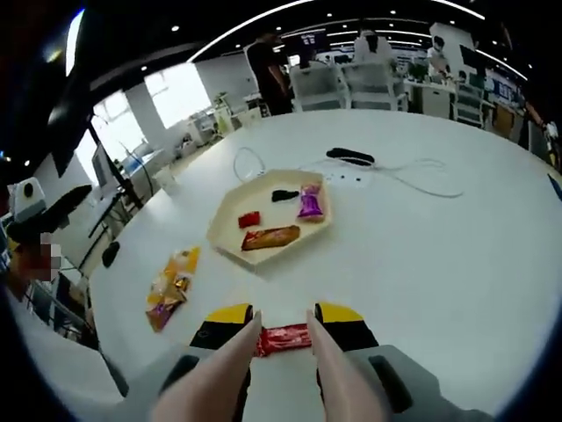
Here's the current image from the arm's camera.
Quick one: depth of the surface at column 180, row 75 (millimeters)? No need to be exact. Leave out the unit.
Answer:
3370
Report the depth value at the surface at column 371, row 163. In millimeters, please. No need to be exact. Leave out the unit.
Answer:
336
Is the distance from the camera to the surface at column 206, row 105 smaller than the distance from the camera to the surface at column 195, row 319?
Answer:
Nope
distance from camera to the surface at column 213, row 156 (millimeters)? No need to be exact. Leave out the unit.
Answer:
683
The surface at column 162, row 140 — depth (millimeters)? No need to be exact. Leave out the unit.
Answer:
3652
